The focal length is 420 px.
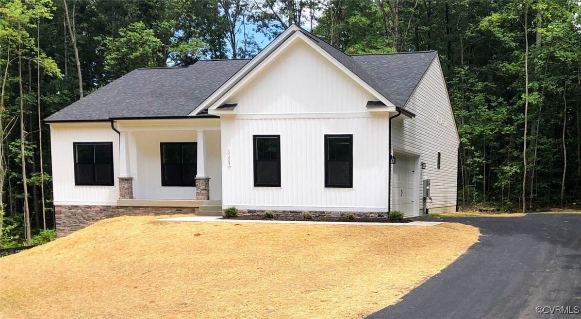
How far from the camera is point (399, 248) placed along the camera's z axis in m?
8.63

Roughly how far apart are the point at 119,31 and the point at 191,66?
10.9 meters

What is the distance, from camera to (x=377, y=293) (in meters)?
5.86

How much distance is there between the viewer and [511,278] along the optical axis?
20.8 feet

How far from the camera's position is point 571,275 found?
6.43 m

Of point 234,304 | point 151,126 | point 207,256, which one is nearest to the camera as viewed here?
point 234,304

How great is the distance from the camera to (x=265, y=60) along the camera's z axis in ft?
40.2

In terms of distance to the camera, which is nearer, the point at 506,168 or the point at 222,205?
the point at 222,205

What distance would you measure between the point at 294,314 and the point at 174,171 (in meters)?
11.3

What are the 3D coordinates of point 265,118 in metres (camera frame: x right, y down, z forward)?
(-0.74, -1.23, 12.55)

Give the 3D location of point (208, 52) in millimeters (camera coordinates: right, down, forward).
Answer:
(-6739, -8752, 34406)

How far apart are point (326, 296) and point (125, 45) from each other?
2545 cm

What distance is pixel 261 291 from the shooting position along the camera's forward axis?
20.8 ft

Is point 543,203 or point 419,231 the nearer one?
point 419,231

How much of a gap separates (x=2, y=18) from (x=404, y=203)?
19.1 m

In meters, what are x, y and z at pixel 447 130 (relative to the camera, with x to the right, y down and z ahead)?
(7.23, -1.35, 19.31)

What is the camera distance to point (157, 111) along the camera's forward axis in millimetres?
14750

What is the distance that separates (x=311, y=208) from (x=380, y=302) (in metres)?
6.78

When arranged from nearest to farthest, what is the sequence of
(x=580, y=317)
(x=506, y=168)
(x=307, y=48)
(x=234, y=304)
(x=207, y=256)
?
(x=580, y=317) → (x=234, y=304) → (x=207, y=256) → (x=307, y=48) → (x=506, y=168)

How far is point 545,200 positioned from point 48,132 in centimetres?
3063

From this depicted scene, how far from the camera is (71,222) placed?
15344 mm

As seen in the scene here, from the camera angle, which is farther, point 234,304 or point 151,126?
point 151,126

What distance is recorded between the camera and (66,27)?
2766 centimetres
